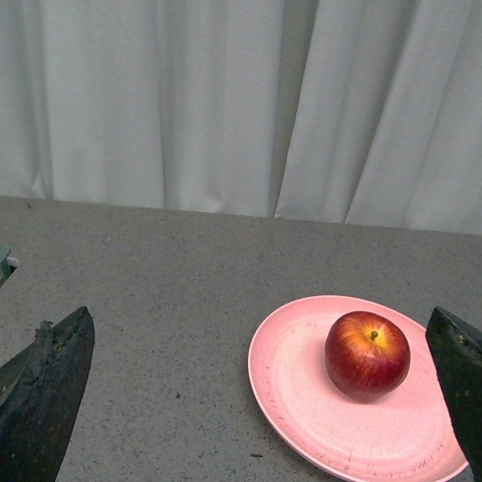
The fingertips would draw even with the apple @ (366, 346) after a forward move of 199 millimetres.
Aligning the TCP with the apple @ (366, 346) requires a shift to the right.
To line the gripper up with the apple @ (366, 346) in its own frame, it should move 128 millimetres right and 202 millimetres down.
